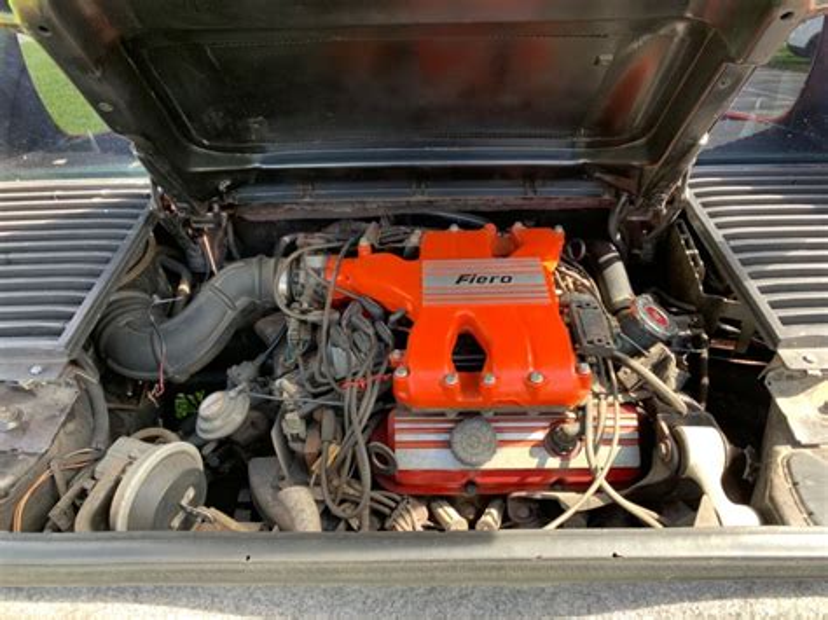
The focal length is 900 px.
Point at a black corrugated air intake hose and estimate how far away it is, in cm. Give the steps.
Pixel: (189, 329)
Opposite edges: (102, 358), (273, 283)
Span in pixels = sqrt((273 - 102)^2 + (358 - 283)^2) = 187 px
Actual span: about 32.9 cm
Depth = focal length * actual span / span in pixels = 900 * 32.9 / 187 = 158.3 cm
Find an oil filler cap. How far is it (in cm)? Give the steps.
Pixel: (474, 442)
Opposite edges: (463, 463), (483, 420)
Span in pixels = sqrt((483 - 463)^2 + (463 - 420)^2) = 47 px
Actual span: about 7.3 cm
Depth = focal length * actual span / span in pixels = 900 * 7.3 / 47 = 139.8 cm
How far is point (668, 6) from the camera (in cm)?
123.9
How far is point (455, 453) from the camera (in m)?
1.38
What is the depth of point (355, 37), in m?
1.31
